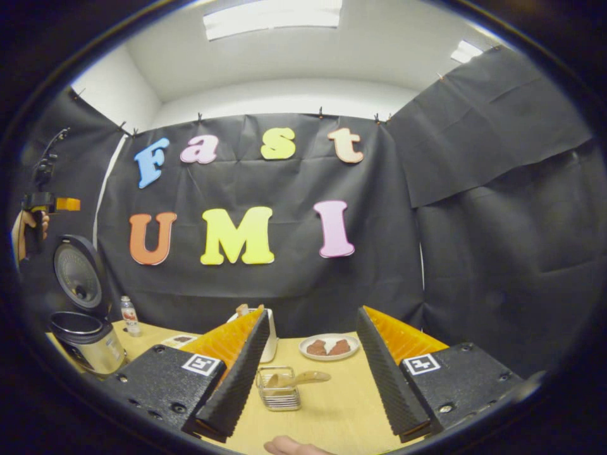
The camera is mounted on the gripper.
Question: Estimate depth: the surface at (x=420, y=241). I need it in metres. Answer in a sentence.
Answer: The camera sees the surface at (x=420, y=241) at a depth of 0.946 m.

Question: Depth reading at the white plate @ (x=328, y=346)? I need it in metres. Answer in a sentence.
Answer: From the viewpoint of this photo, the white plate @ (x=328, y=346) is 0.572 m away.

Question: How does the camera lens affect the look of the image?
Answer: Fisheye distortion with dark, rounded edges

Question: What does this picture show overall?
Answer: A fisheye view from a gripper with two jaws shows a light wooden table with a plate, a wire basket and other items, in front of black curtains decorated with colourful letters.

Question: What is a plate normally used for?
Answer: It is used for holding or serving food.

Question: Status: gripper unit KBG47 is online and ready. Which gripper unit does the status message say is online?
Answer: KBG47

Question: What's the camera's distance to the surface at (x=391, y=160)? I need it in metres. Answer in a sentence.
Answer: Measured from the camera, the surface at (x=391, y=160) is 1.077 m away.

